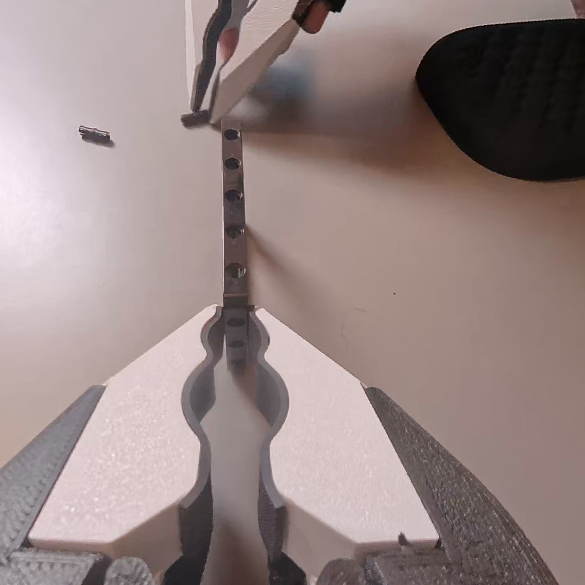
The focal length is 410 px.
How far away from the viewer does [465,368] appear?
0.20m

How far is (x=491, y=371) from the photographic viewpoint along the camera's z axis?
203 millimetres

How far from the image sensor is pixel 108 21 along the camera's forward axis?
0.950 feet

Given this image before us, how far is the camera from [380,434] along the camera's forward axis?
0.273 feet

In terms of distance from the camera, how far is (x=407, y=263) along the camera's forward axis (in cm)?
22.8

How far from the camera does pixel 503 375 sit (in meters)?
0.20

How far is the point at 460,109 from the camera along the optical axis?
286 millimetres
